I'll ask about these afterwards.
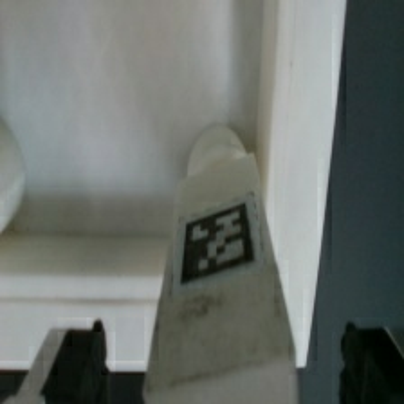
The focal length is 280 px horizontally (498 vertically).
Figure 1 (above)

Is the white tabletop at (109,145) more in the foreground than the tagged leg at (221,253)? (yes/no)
No.
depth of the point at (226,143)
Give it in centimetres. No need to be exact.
Around 12 cm.
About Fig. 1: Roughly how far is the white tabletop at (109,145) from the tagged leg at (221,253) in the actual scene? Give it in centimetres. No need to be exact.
Around 8 cm.
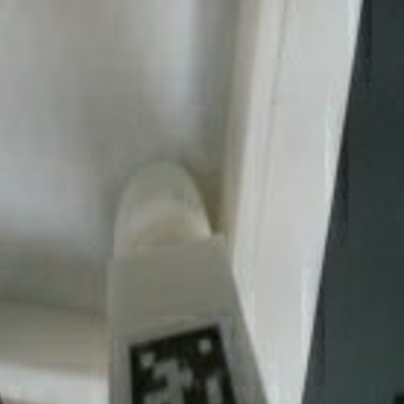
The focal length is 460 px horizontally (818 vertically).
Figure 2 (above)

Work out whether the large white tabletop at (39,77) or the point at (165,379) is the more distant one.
The large white tabletop at (39,77).
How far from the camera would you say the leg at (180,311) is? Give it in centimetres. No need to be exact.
Around 11 cm.
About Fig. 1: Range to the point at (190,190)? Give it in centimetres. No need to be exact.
Around 11 cm.
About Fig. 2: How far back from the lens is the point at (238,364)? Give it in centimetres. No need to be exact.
Around 10 cm.
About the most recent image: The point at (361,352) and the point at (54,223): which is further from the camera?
The point at (361,352).
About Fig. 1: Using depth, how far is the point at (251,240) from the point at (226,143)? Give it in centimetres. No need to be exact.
Around 5 cm.
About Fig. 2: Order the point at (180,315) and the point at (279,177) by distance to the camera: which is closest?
The point at (180,315).
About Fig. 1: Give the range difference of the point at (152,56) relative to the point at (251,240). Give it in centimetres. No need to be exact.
Around 6 cm.
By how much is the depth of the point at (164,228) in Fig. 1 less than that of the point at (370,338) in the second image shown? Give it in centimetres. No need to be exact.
3 cm.
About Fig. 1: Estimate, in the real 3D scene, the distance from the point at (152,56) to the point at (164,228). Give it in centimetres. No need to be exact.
Around 5 cm.
